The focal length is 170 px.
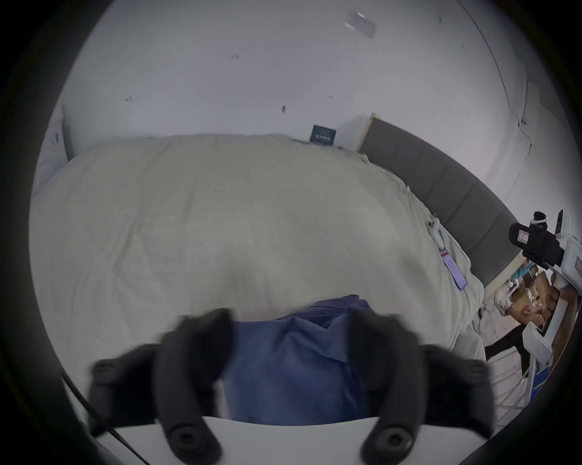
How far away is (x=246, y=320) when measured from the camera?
22.3cm

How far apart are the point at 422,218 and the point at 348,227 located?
427mm

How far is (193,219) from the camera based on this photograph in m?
0.32

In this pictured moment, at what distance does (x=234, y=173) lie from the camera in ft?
1.58

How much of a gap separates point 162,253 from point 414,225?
733 mm

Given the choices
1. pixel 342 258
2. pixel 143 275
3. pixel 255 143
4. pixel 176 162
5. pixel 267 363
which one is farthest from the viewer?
pixel 255 143

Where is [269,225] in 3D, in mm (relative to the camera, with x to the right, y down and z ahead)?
(-48, -16, 364)

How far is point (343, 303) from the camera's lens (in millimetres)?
265

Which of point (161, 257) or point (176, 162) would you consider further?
point (176, 162)

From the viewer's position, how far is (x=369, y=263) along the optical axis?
1.183ft

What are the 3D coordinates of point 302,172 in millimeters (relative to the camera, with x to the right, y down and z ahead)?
(39, -214, 581)

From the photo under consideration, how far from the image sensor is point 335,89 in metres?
0.81

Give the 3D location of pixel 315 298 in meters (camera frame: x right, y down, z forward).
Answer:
(0.040, 0.110, 0.276)

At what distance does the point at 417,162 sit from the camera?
654mm

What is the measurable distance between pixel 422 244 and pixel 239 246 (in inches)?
21.84

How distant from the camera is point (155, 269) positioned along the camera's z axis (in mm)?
225

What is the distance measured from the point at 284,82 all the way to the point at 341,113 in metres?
0.43

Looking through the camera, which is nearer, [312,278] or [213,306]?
[213,306]

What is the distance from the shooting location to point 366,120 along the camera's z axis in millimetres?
993

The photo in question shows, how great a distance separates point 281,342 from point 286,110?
43.64 inches

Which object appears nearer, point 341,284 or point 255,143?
point 341,284

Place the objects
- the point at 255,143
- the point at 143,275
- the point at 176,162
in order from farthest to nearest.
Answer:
the point at 255,143, the point at 176,162, the point at 143,275

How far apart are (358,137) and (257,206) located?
1.12 m
